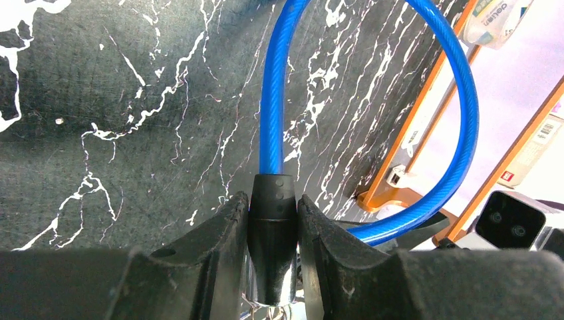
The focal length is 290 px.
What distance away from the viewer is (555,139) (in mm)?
389

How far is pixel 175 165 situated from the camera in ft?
0.63

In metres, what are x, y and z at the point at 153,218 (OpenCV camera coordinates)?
(-0.087, 0.039, 0.203)

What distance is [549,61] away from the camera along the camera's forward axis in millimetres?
563

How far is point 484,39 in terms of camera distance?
1.344ft

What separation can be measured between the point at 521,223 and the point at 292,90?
0.20 metres

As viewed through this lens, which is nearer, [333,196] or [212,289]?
[212,289]

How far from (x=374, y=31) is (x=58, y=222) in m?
0.30

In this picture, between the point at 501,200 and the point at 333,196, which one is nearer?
the point at 501,200

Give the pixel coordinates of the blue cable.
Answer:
(269, 100)

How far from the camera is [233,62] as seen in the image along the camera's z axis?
0.18 m

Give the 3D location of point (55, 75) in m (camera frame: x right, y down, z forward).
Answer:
(-0.094, -0.037, 0.121)

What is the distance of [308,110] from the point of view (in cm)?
26.9

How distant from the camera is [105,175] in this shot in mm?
160

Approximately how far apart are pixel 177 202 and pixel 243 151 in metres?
0.06

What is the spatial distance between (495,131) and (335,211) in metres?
0.43

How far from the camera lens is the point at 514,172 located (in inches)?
16.12
